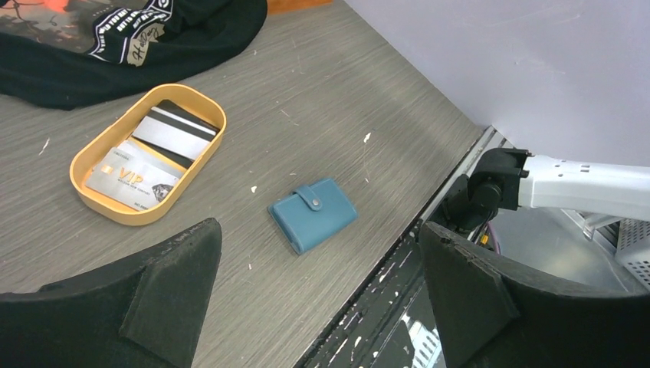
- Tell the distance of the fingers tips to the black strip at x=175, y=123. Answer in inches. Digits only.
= 13.8
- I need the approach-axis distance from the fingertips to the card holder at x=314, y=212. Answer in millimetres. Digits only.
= 175
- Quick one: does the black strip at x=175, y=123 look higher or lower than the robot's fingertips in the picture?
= higher
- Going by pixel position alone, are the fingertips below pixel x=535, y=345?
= no
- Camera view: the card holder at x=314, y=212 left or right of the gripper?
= left
